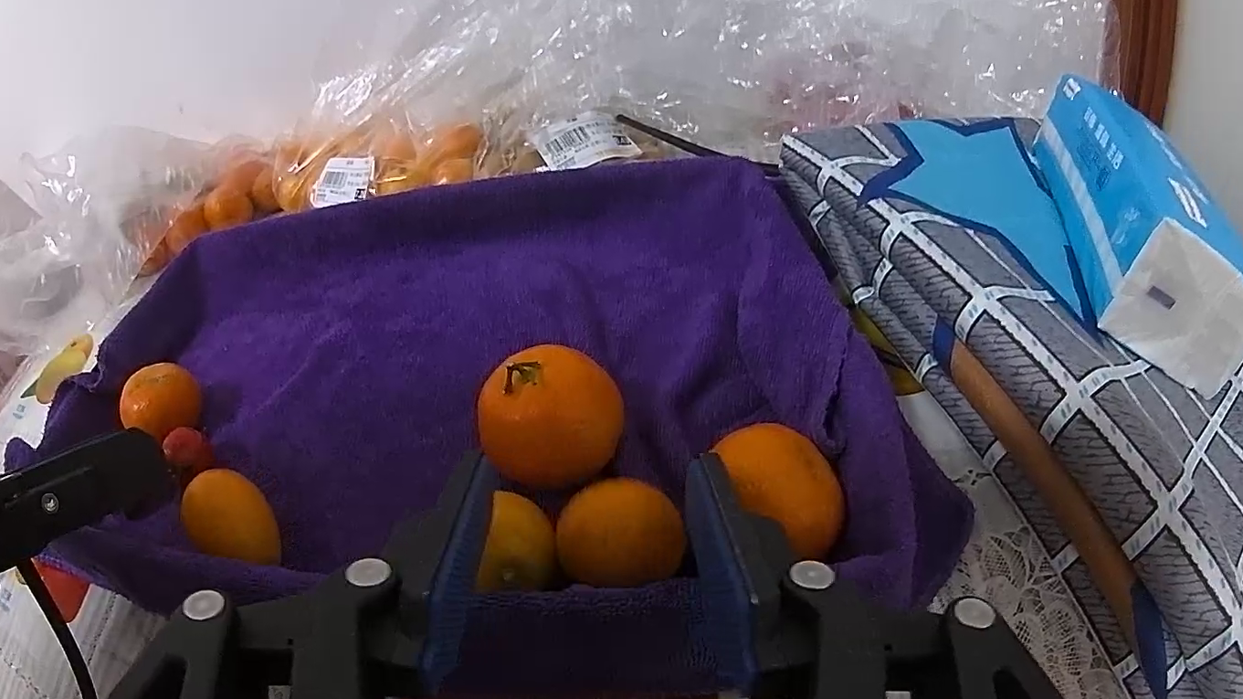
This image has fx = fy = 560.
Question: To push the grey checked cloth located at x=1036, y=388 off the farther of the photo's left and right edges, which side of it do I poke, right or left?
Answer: Right

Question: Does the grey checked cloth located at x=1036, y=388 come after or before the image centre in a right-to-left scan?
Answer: Before

